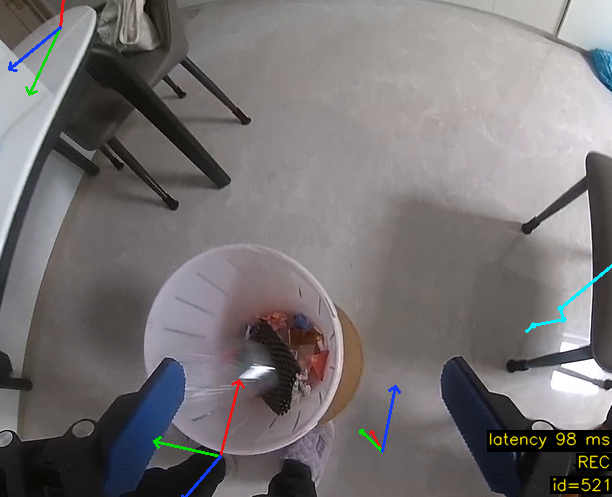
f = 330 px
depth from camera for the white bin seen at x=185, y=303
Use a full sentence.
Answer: The estimated depth of the white bin seen at x=185, y=303 from the camera is 43.1 cm.
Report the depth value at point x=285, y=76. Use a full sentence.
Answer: The depth of point x=285, y=76 is 121.7 cm.
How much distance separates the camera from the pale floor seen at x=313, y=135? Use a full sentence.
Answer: Along the camera's viewing axis, the pale floor seen at x=313, y=135 is 108.1 cm out.
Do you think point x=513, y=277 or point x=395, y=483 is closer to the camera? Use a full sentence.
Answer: Of point x=395, y=483 and point x=513, y=277, the one nearer the lens is point x=395, y=483.
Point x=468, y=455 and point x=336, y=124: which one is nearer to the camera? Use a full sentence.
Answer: The nearer to the camera, of point x=468, y=455 and point x=336, y=124, is point x=468, y=455.
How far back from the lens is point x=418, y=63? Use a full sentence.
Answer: The camera depth at point x=418, y=63 is 114.5 cm.
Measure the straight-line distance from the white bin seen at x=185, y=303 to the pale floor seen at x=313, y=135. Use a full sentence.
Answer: In the real scene, the white bin seen at x=185, y=303 and the pale floor seen at x=313, y=135 are separated by 82.3 cm, point to point.
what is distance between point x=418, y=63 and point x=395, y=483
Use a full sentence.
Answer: The direct distance between point x=418, y=63 and point x=395, y=483 works out to 149.6 cm.
